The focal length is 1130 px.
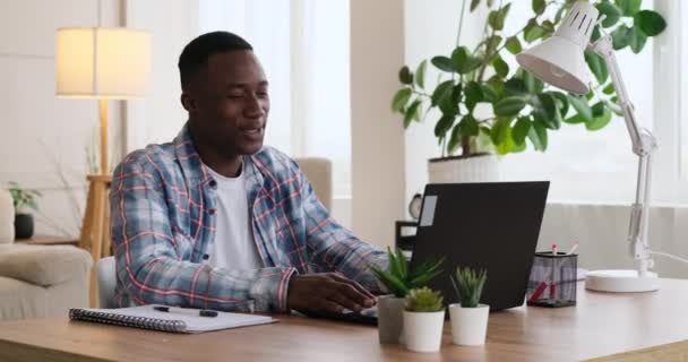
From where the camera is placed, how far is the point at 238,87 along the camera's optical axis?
2422mm

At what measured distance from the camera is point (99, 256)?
5.43 meters

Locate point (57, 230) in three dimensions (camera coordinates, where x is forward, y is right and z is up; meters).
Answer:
(6.35, -1.62, -0.28)

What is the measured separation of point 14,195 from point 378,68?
2.08 meters

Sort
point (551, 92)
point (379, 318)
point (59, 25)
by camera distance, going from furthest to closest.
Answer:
1. point (59, 25)
2. point (551, 92)
3. point (379, 318)

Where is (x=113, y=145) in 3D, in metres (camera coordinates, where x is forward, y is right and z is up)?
(6.68, -1.36, 0.21)

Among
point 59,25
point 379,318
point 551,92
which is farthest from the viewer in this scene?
point 59,25

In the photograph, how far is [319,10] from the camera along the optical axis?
6004 millimetres

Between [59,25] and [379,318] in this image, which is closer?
[379,318]

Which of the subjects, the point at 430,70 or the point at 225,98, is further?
the point at 430,70

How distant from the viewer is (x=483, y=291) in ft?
6.52

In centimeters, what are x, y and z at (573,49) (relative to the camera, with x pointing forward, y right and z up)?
(215, 44, 25)

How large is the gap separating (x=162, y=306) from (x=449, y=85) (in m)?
2.65

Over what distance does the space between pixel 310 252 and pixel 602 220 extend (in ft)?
6.92

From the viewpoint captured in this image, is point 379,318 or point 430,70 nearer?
point 379,318

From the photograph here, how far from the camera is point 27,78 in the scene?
20.3ft

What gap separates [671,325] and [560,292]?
297 millimetres

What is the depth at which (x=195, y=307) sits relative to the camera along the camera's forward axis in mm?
2098

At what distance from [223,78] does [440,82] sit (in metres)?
2.66

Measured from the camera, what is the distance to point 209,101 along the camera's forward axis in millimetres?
2443

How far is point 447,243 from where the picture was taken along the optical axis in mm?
1852

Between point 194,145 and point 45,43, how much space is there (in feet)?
13.4

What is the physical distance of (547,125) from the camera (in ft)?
14.1
